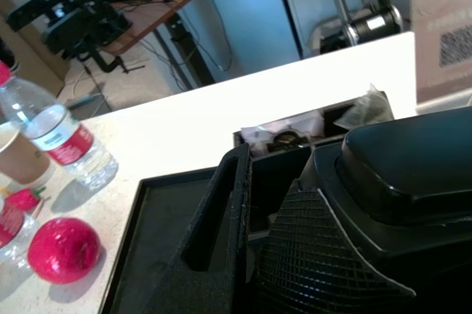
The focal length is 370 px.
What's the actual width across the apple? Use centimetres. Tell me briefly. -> Somewhere near 7.8 cm.
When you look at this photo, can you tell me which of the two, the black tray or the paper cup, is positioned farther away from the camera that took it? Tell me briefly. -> That's the paper cup.
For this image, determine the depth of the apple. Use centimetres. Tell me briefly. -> Estimated at 42.6 cm.
